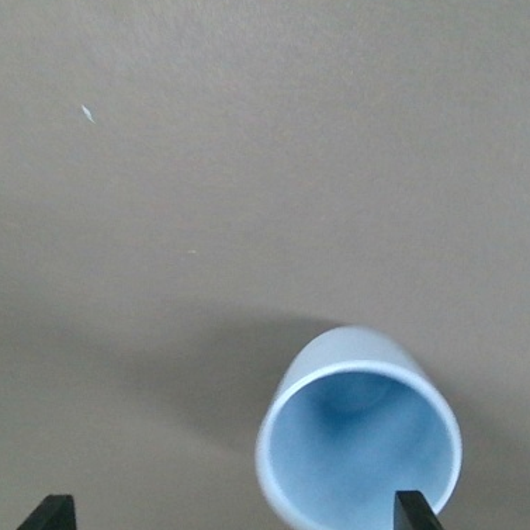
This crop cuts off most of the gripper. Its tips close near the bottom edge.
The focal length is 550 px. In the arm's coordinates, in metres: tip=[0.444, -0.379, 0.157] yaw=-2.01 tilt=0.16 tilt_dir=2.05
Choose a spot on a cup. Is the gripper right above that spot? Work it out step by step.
Cup: at (377, 401)
Where the gripper would land: (260, 444)
Error right in the image ≈ 0.056 m
Error up in the image ≈ -0.019 m (measured parallel to the ground, though from here the point appears above the landing spot)
Image right, in the arm's axes = (cos(yaw), sin(yaw)) = (cos(-2.01), sin(-2.01)) = (-0.425, -0.905)
Image up, in the arm's axes = (-sin(yaw), cos(yaw)) = (0.905, -0.425)
Move = error right × image right + error up × image up = 0.056 × (-0.425, -0.905) + (-0.019) × (0.905, -0.425) = (-0.041, -0.043) m
Goal = tip + move = (0.444, -0.379) + (-0.041, -0.043) = (0.403, -0.422) m
Length of the move = √((-0.041)² + (-0.043)²) = 0.059 m
Lined up (within 0.02 m)? 0.059 ≥ 0.02, so no
